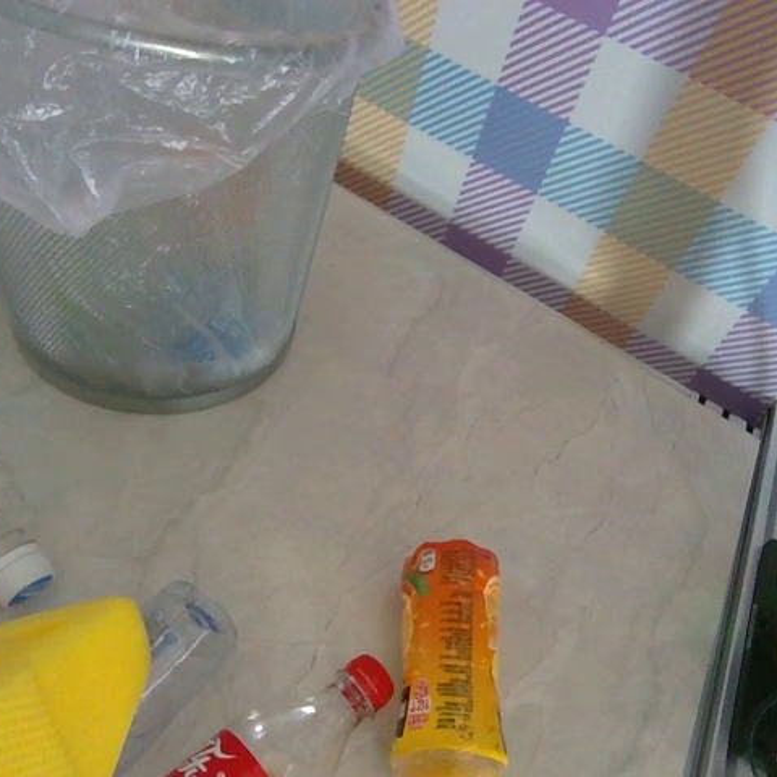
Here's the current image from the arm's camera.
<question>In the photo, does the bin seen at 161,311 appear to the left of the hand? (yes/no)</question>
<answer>yes</answer>
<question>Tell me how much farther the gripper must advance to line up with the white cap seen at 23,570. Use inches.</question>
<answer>7.8in</answer>
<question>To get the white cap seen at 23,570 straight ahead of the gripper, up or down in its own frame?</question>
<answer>down</answer>
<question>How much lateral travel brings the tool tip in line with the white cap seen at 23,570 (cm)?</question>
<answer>23.8cm left</answer>
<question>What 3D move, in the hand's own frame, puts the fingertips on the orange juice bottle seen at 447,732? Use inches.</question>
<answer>0.2in left / 8.9in down / 5.7in forward</answer>
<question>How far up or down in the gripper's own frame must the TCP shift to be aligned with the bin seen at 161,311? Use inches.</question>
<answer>2.2in down</answer>
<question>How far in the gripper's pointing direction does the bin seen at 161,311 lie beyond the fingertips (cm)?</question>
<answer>31.0cm</answer>
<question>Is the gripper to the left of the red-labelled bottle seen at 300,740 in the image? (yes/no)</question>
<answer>no</answer>
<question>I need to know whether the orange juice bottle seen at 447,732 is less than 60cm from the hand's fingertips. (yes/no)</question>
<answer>yes</answer>
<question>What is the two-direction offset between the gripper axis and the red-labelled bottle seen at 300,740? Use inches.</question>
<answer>3.3in left / 9.3in down</answer>
